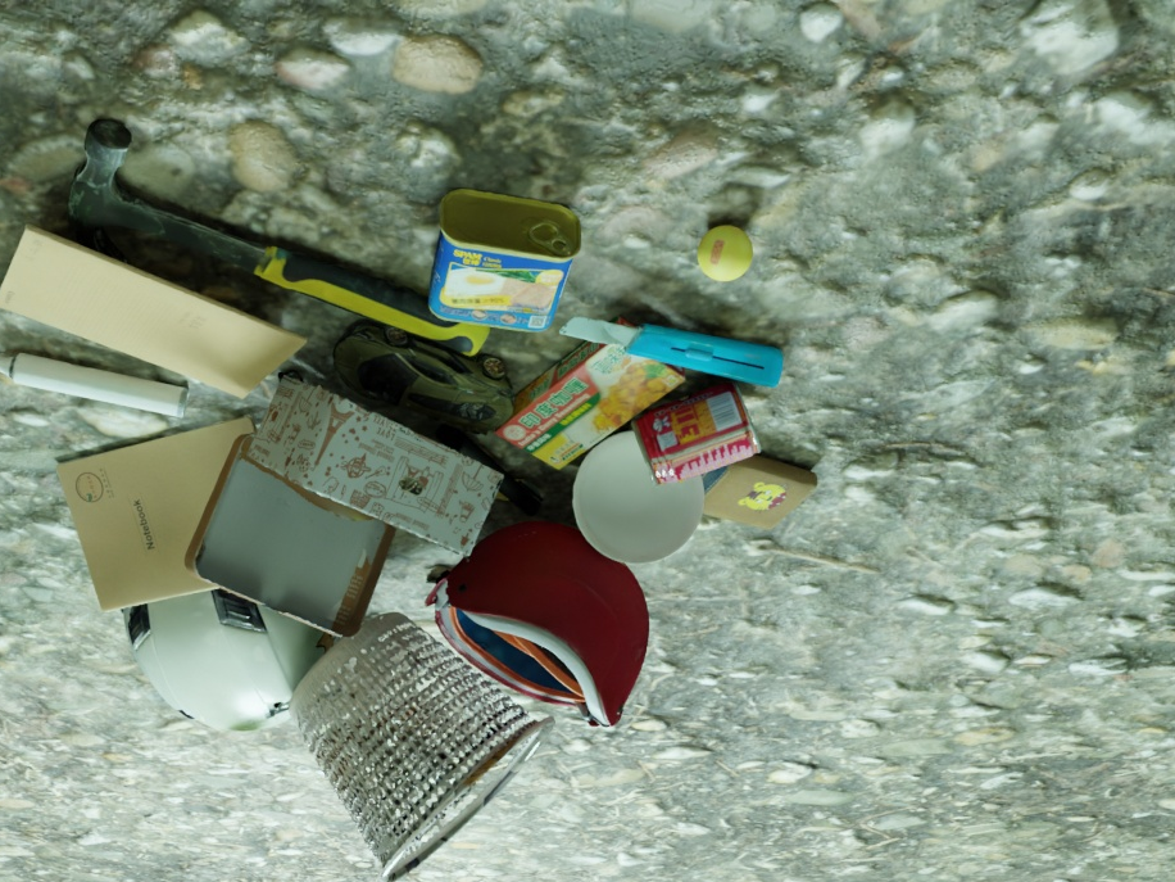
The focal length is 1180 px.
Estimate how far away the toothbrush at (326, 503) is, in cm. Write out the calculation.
Edge pixels: (283, 369), (353, 520)
Physical span across the view ≈ 15.0 cm
Span in the image = √((353 − 283)² + (520 − 369)²) = 166 px
Distance from the camera = focal length × physical span / span in the image = 1180 × 15.0 / 166 = 106.6 cm
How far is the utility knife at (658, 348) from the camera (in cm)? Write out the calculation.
Edge pixels: (563, 325), (782, 369)
Physical span across the view ≈ 17.7 cm
Span in the image = √((782 − 563)² + (369 − 325)²) = 223 px
Distance from the camera = focal length × physical span / span in the image = 1180 × 17.7 / 223 = 93.7 cm
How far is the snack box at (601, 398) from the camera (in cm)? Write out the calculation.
Edge pixels: (497, 435), (684, 377)
Physical span across the view ≈ 16.5 cm
Span in the image = √((684 − 497)² + (435 − 377)²) = 196 px
Distance from the camera = focal length × physical span / span in the image = 1180 × 16.5 / 196 = 99.3 cm
